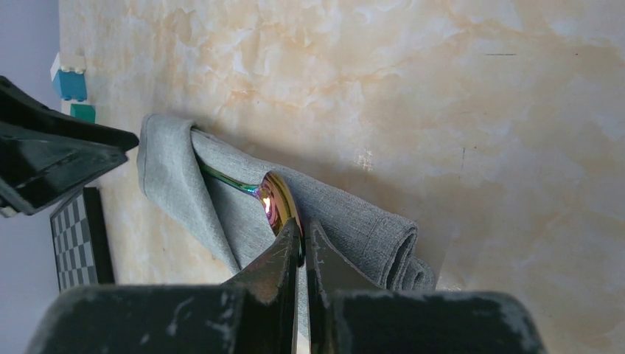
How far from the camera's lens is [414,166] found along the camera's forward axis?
0.15 m

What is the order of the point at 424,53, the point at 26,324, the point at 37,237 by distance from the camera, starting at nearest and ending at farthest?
the point at 424,53
the point at 37,237
the point at 26,324

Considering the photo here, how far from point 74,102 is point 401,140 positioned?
0.55 metres

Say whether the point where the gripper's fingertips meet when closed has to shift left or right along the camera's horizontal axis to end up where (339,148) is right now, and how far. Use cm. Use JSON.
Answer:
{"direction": "right", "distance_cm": 1.9}

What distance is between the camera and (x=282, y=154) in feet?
0.67

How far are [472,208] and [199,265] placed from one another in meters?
0.24

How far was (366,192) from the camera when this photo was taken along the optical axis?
166 millimetres

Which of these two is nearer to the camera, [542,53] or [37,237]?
[542,53]

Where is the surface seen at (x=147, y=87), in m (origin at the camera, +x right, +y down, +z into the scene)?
(-0.175, -0.097, 0.334)

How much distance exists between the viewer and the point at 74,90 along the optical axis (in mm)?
473

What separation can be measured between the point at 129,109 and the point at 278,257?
36.1cm

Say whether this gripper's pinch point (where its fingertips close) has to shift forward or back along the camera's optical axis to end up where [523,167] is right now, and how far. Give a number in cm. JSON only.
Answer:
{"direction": "back", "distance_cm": 3.0}

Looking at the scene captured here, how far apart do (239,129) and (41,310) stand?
0.84m

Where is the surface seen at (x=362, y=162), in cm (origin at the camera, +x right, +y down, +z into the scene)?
(2.6, -0.9, 16.6)

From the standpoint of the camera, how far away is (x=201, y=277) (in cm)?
29.0

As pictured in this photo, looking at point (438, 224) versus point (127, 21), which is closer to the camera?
point (438, 224)

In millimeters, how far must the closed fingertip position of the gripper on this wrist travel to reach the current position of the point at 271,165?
56

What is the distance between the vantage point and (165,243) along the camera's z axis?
33.8cm

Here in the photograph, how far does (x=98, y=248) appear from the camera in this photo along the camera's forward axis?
0.46m

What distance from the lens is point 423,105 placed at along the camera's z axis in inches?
5.60

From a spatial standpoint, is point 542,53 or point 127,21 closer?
point 542,53

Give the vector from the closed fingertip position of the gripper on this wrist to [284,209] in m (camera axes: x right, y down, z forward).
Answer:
(-0.010, -0.006, 0.002)

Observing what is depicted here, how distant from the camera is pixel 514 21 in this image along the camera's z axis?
117 mm

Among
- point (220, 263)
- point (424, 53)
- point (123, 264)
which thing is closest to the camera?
point (424, 53)

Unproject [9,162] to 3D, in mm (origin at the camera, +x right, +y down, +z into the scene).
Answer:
(-229, -12, 238)

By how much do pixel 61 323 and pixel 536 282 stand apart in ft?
0.47

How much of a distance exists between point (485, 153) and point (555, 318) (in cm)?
6.6
